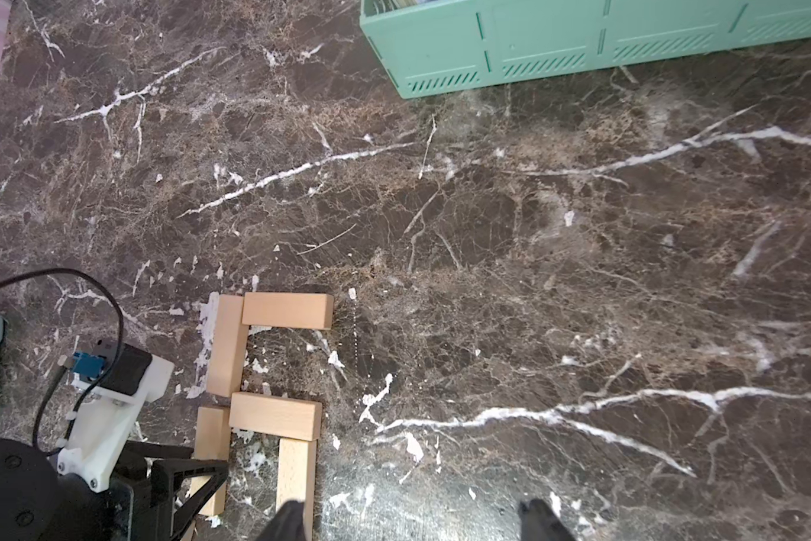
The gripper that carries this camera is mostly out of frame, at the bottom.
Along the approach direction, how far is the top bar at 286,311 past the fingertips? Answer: The top bar at 286,311 is 10.3in ahead.
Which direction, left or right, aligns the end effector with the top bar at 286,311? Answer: The answer is left.
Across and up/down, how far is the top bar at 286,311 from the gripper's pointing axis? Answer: Go 4.6in to the left and 3.4in down.
